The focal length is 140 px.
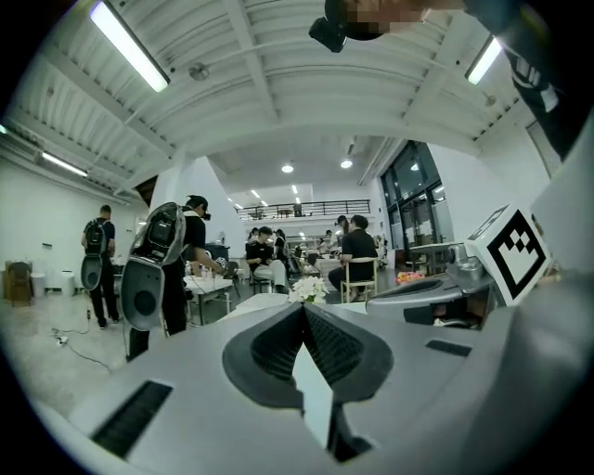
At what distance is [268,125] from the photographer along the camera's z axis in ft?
4.98

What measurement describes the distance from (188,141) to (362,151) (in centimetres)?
622.5

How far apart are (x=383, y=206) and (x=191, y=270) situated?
7061 millimetres

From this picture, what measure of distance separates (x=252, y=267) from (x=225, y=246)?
4.168 ft

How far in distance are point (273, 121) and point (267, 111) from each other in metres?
0.15

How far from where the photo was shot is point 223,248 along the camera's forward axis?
291.5 centimetres

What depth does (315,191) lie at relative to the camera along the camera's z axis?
7.05 meters

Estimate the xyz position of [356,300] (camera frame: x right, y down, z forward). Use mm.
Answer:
(777, 905, 1757)

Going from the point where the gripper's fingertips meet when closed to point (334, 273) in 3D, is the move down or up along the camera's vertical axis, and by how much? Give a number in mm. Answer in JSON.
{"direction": "down", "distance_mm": 468}

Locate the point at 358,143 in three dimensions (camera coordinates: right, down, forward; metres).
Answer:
(2.352, -3.716, 4.846)

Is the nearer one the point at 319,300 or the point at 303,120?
the point at 319,300

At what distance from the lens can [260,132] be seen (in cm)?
155.1

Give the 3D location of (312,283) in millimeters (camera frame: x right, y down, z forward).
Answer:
(57, 238, 660)

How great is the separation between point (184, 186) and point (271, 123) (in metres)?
1.52

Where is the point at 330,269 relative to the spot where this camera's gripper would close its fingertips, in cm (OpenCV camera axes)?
(48.0, 50.8, 208.2)

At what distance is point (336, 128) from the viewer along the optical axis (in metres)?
1.53

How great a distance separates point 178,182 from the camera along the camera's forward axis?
1.54 metres

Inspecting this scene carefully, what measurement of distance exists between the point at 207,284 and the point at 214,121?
2113 mm

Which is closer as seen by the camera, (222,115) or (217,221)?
(222,115)

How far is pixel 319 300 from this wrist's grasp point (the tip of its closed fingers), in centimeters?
59.5

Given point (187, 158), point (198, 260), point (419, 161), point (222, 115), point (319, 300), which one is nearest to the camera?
point (319, 300)

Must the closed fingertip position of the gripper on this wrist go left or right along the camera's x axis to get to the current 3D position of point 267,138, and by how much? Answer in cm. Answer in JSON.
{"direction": "left", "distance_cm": 46.0}

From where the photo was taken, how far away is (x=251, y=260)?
2.17 meters

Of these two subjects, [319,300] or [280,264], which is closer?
[319,300]

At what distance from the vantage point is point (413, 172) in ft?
12.84

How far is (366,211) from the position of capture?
6741 millimetres

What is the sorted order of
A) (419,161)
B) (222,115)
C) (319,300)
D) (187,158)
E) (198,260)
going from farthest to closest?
(419,161) > (187,158) > (222,115) > (198,260) > (319,300)
